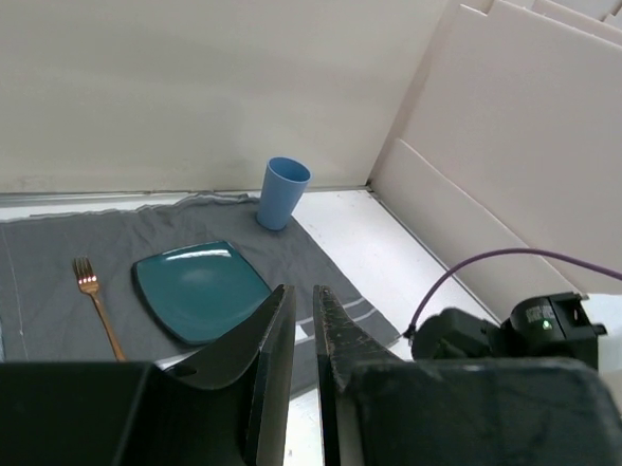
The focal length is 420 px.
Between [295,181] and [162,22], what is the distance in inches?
13.48

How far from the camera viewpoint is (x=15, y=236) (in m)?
0.597

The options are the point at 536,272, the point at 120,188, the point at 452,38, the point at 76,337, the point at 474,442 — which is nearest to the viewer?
the point at 474,442

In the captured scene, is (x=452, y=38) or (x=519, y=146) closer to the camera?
(x=519, y=146)

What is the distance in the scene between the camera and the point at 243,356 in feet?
0.266

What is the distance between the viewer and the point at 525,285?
0.863 metres

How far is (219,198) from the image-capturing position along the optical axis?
2.673 ft

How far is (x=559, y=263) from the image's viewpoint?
807 mm

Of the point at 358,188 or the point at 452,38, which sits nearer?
the point at 452,38

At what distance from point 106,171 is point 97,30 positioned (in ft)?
0.780

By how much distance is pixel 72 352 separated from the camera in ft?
1.607

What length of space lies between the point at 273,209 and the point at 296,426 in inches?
15.85

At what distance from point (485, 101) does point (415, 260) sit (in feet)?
1.233

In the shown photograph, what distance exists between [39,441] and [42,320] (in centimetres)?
57.8

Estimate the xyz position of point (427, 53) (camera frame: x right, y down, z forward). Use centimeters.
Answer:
(27.4, -42.1, 97.4)

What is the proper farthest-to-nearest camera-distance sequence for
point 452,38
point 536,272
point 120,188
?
point 452,38 > point 536,272 > point 120,188

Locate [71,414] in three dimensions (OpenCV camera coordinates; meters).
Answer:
(-0.018, 0.014, 0.031)

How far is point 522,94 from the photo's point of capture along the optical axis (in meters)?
0.831

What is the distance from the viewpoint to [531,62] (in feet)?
2.658

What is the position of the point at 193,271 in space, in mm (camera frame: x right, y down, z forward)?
(-184, 60, 646)

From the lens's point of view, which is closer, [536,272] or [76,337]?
[76,337]

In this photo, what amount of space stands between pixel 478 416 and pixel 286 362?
102mm

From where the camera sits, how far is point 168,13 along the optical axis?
2.064ft
